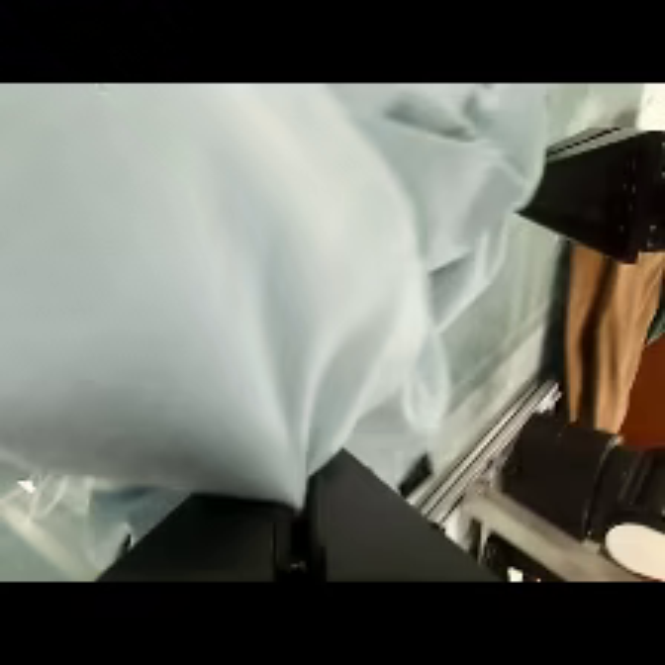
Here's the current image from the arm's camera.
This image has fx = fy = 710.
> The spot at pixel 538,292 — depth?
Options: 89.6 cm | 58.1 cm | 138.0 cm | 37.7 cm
58.1 cm
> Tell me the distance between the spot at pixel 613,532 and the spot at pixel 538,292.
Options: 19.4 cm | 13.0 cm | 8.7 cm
19.4 cm
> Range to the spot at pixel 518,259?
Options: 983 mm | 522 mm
522 mm
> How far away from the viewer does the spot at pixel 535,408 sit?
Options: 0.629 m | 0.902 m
0.629 m
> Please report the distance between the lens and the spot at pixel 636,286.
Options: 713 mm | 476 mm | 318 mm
713 mm
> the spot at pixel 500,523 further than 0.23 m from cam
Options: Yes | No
Yes
